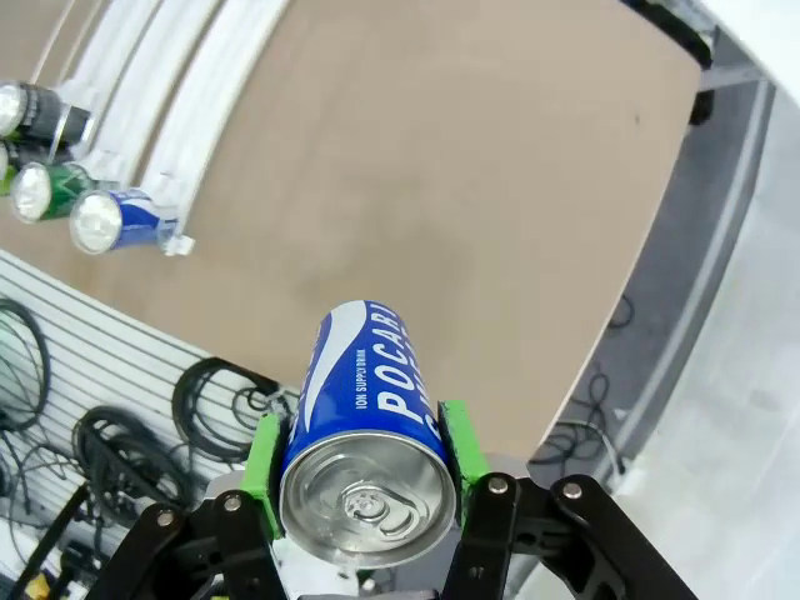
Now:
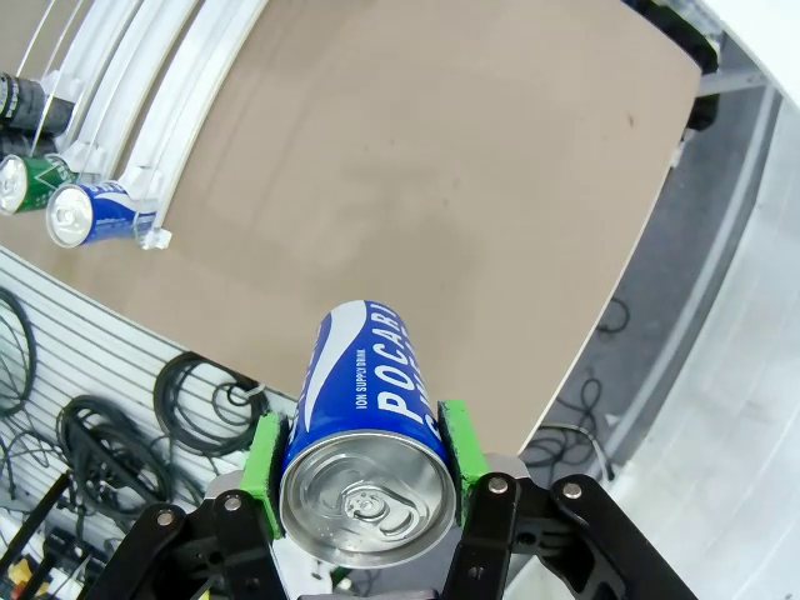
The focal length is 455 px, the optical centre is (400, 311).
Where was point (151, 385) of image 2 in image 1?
[170, 393]
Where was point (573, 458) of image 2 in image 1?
[583, 453]
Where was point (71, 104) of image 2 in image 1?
[87, 112]
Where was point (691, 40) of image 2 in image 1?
[686, 37]
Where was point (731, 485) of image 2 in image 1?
[741, 474]
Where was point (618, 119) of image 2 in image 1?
[624, 117]
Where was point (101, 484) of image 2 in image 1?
[120, 495]
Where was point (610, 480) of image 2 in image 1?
[621, 474]
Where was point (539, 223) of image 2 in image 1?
[554, 220]
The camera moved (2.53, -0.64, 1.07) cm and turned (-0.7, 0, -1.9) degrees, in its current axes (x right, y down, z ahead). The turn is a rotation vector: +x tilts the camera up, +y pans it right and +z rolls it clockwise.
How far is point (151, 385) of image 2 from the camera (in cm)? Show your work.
Same point in image 1: (170, 393)
Lens distortion: too large to triangulate
Depth by eye: about 62.4 cm
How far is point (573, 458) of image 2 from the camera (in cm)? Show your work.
Same point in image 1: (583, 453)
Lens distortion: too large to triangulate
Depth by eye: about 161.1 cm
